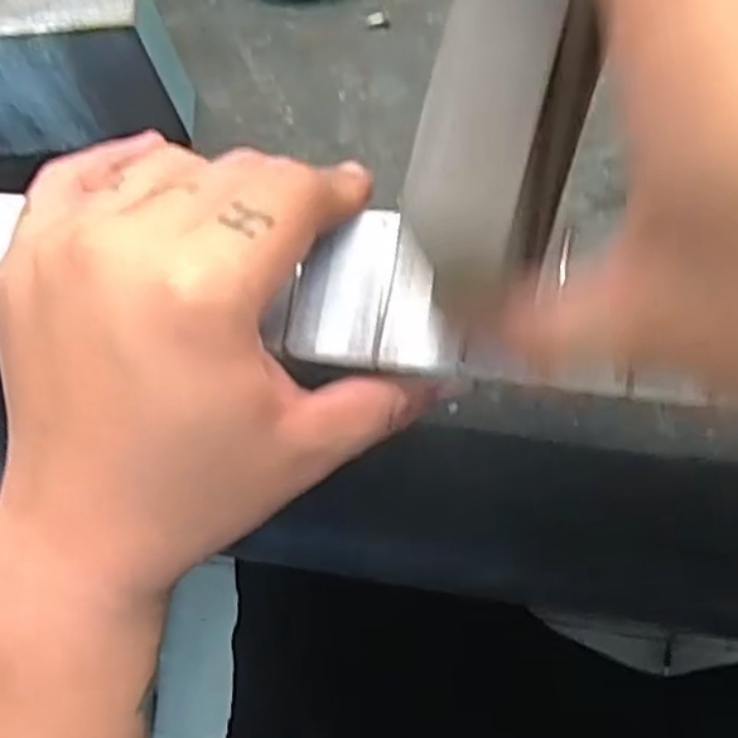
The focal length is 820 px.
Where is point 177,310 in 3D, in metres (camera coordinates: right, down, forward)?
(-0.049, -0.012, 0.215)

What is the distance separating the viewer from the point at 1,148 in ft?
1.30

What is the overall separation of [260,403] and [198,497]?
0.03m

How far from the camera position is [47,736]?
22.9 cm

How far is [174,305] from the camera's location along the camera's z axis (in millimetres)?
215

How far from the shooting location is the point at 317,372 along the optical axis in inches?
10.36

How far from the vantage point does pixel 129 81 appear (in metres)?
0.35

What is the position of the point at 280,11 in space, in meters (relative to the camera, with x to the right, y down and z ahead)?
(-0.039, -0.152, 0.404)

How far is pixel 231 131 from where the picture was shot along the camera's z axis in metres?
0.39

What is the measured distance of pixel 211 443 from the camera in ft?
0.75

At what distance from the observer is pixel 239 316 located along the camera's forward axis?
22.3 centimetres

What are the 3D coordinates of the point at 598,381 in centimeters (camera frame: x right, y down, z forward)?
(6.6, 0.6, 23.6)

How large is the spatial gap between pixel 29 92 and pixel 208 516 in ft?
0.68

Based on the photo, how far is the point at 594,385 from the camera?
237mm
